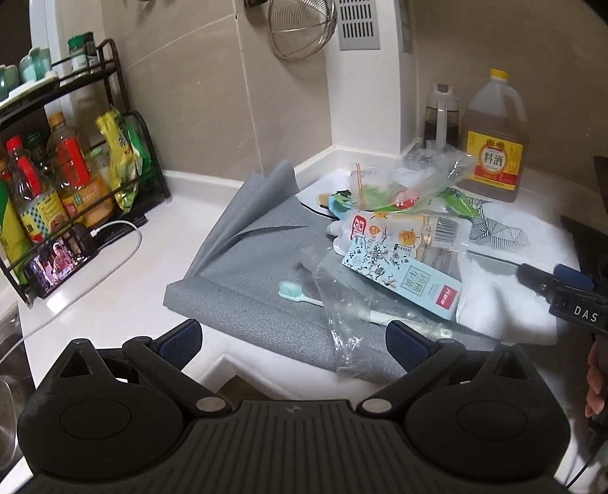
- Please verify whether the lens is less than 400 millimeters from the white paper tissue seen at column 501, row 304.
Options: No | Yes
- Yes
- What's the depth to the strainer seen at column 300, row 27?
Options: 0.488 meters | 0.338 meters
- 0.338 meters
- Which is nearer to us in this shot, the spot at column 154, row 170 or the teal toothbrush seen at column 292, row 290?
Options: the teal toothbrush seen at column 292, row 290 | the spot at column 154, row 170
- the teal toothbrush seen at column 292, row 290
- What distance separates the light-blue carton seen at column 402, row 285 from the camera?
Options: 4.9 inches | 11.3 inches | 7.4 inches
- 11.3 inches
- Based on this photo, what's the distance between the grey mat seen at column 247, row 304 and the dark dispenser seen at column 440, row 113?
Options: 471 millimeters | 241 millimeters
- 471 millimeters
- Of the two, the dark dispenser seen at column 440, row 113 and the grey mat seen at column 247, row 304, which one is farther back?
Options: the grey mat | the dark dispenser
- the dark dispenser
